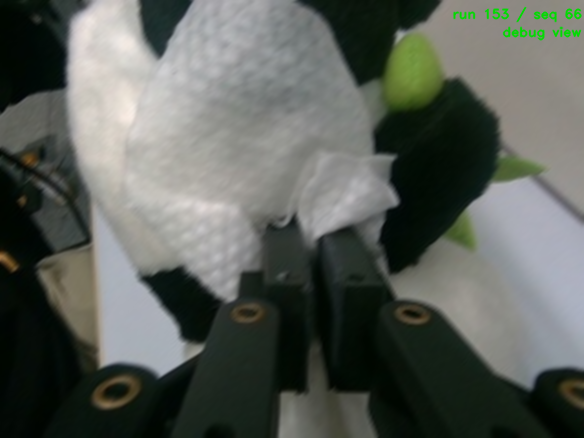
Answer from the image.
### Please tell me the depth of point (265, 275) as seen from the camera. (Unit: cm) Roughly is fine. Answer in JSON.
{"answer_cm": 8}

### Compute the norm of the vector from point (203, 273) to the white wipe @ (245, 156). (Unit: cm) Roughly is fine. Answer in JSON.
{"answer_cm": 3}

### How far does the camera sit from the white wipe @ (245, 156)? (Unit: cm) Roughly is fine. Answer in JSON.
{"answer_cm": 9}

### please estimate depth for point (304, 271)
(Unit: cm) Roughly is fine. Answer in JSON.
{"answer_cm": 8}

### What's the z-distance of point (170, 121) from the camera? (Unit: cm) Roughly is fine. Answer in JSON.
{"answer_cm": 9}

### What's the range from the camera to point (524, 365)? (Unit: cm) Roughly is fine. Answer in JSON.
{"answer_cm": 21}

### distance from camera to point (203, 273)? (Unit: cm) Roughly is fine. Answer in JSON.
{"answer_cm": 10}

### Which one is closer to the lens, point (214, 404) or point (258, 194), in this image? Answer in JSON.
{"answer": "point (214, 404)"}

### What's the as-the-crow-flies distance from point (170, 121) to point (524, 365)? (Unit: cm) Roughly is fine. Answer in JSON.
{"answer_cm": 21}

